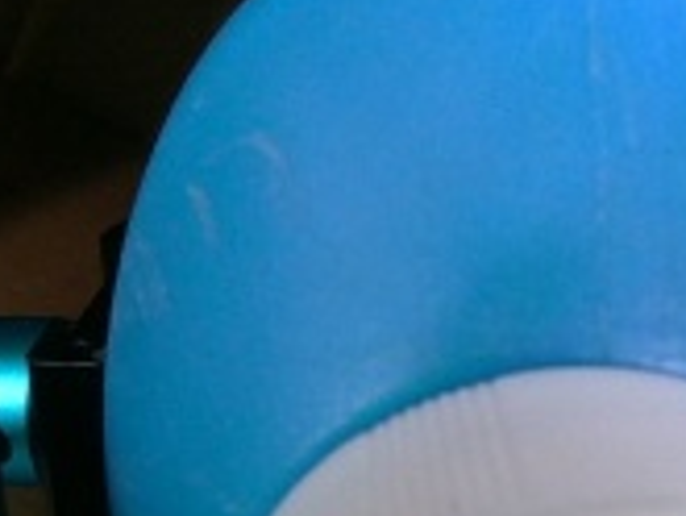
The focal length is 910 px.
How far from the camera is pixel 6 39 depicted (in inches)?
7.88

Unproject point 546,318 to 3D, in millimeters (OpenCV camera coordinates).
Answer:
(16, 5, 69)

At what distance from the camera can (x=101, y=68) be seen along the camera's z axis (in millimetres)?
216

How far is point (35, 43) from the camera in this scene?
21.3 centimetres

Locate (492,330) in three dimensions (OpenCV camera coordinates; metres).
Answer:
(0.011, 0.006, 0.069)

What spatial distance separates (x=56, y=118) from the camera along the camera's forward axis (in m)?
0.206

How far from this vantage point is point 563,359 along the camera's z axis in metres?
0.069

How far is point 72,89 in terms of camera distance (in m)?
0.217

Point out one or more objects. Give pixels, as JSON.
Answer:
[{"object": "blue bottle", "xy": [521, 193]}]

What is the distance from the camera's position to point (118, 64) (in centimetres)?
21.5

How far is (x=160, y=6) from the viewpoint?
0.210 m
